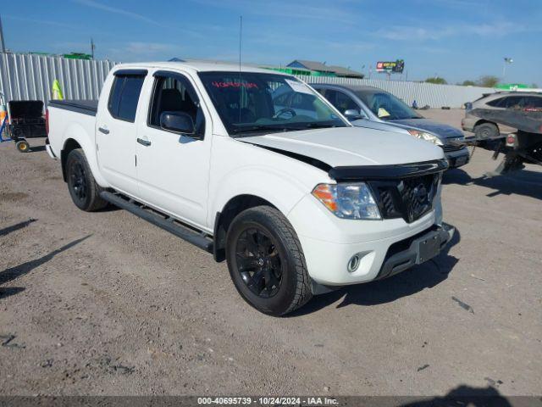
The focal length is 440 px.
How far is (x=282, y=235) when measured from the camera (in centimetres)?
314

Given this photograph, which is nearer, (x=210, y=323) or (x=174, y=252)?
(x=210, y=323)

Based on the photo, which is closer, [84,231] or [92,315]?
[92,315]

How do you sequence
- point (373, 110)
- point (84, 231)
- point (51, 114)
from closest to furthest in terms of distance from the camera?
1. point (84, 231)
2. point (51, 114)
3. point (373, 110)

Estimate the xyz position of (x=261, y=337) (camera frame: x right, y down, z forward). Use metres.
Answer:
(-0.07, 1.01, 3.29)

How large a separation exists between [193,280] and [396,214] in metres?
2.03

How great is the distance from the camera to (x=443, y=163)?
3709mm

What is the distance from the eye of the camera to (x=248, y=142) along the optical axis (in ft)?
11.7

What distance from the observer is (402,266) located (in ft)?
10.8

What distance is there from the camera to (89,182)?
18.7 feet

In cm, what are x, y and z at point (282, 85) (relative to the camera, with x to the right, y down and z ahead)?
(13, -130, 478)

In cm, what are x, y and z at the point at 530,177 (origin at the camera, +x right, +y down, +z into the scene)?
(594, -59, 995)

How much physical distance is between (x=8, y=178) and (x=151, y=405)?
275 inches

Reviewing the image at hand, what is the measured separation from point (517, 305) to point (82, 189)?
5.37 m

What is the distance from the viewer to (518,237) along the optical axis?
5.75 metres

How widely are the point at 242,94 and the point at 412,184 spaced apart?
6.02ft

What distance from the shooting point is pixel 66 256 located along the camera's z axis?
15.1 ft

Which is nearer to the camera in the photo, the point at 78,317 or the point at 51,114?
the point at 78,317

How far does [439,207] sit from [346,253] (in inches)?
55.8

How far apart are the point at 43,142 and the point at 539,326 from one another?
1257cm

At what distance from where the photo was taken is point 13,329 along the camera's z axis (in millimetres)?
3256

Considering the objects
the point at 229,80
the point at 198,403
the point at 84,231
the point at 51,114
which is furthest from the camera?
the point at 51,114

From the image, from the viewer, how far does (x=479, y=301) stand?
13.1 feet
